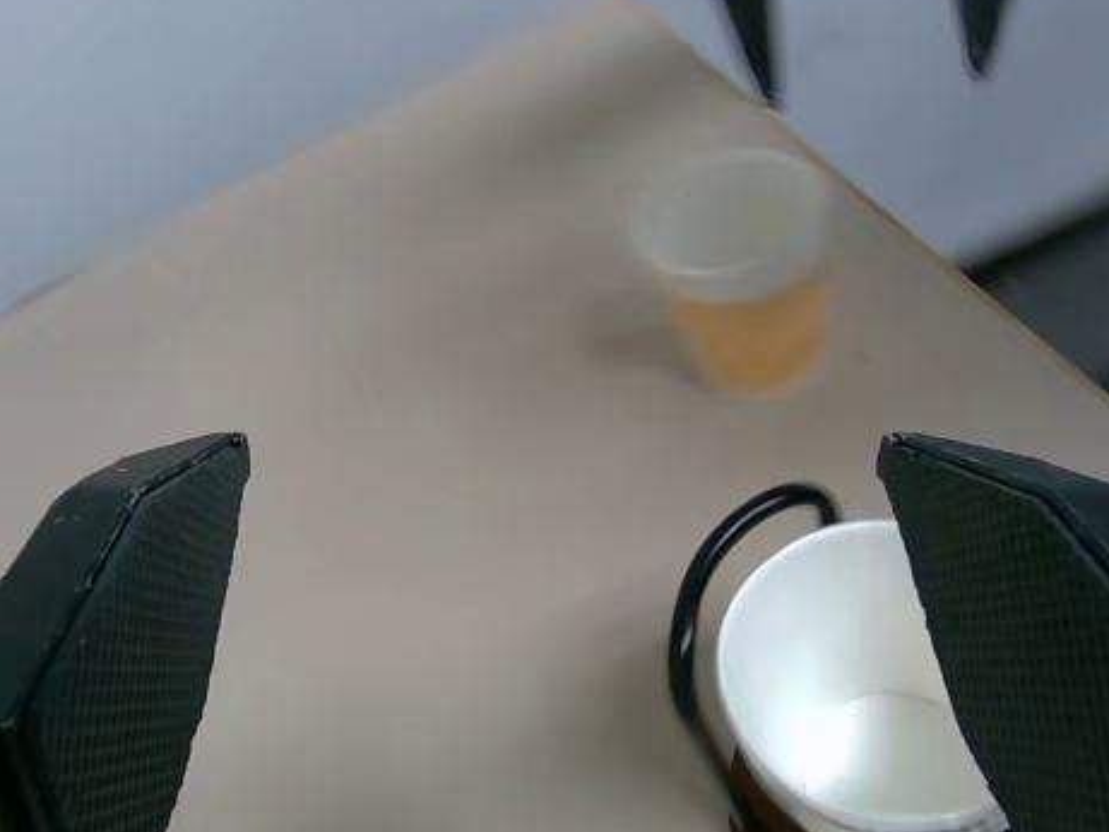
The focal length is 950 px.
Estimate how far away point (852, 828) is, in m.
0.208
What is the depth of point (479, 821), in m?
0.330
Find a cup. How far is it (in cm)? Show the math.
Position in the image: (725, 287)
Edges: (650, 271), (823, 271)
Size in the image = 823 − 650 = 173 px
Physical size ≈ 6.5 cm
Depth = focal length × physical size / size in the image = 950 × 6.5 / 173 = 35.7 cm
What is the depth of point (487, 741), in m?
0.347
